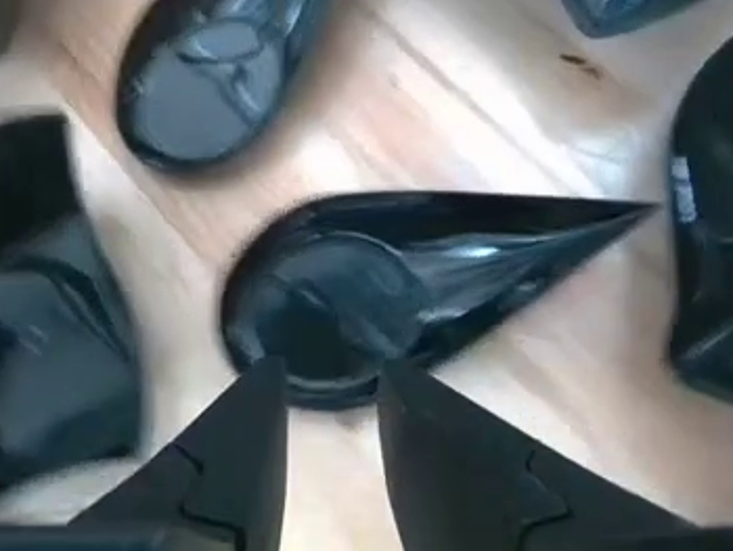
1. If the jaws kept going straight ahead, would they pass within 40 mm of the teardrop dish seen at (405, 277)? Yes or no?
yes
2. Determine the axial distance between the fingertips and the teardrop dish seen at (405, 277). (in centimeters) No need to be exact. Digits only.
5
